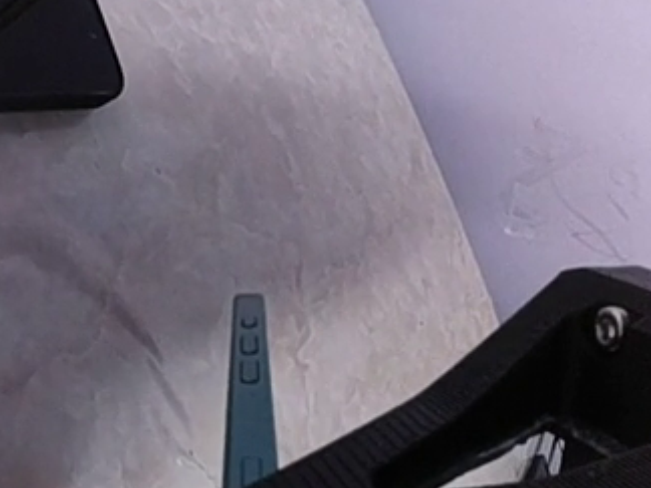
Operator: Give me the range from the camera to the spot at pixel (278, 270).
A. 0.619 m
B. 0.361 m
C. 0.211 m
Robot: B. 0.361 m
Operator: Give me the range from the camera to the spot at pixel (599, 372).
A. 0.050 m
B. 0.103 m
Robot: B. 0.103 m
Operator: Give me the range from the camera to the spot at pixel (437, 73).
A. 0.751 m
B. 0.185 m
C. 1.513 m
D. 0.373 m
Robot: A. 0.751 m
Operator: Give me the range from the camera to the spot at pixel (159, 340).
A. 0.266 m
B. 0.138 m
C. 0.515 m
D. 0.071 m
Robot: A. 0.266 m
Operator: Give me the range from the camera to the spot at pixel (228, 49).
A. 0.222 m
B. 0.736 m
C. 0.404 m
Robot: C. 0.404 m
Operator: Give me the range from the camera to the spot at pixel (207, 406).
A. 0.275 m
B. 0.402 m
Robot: A. 0.275 m
